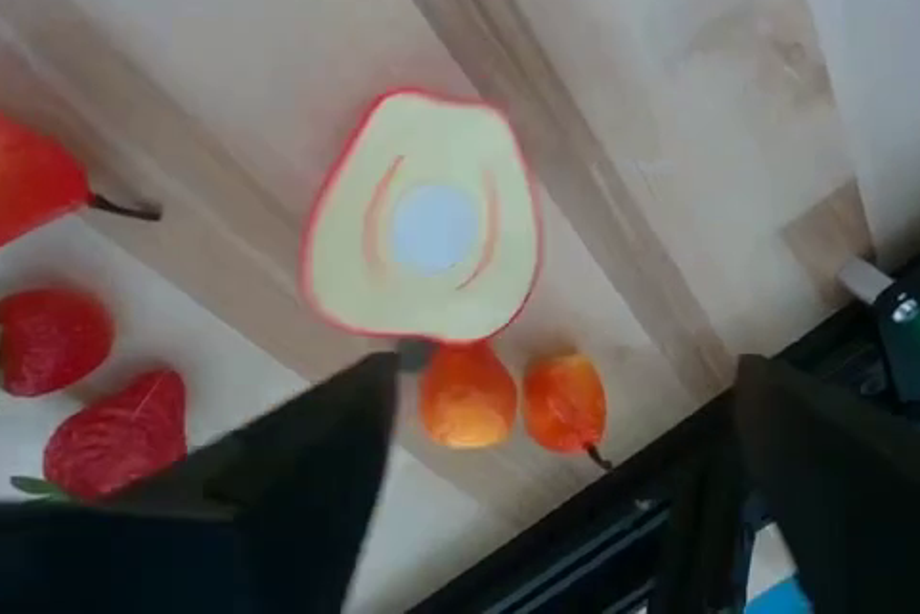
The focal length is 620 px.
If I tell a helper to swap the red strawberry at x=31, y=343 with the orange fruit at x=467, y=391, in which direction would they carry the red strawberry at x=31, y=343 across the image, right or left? right
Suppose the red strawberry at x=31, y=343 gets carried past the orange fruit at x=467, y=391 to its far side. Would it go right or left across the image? right
